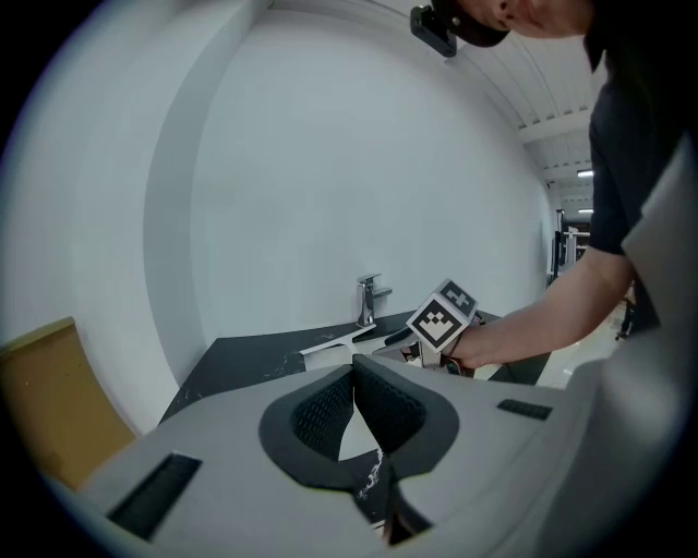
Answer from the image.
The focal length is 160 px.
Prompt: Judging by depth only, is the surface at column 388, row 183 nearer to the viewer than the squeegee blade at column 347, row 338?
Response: no

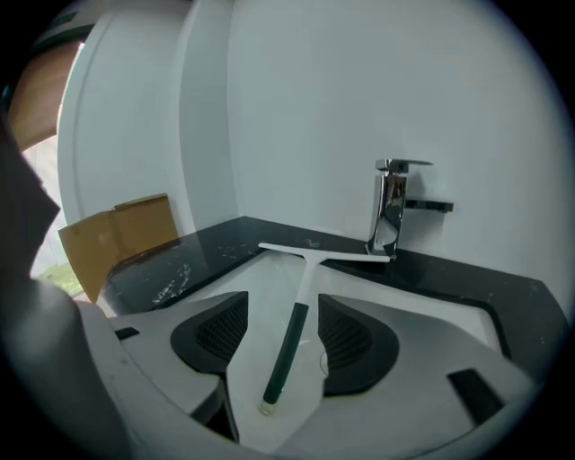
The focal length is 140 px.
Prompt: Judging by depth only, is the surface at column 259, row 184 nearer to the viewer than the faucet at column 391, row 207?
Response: no

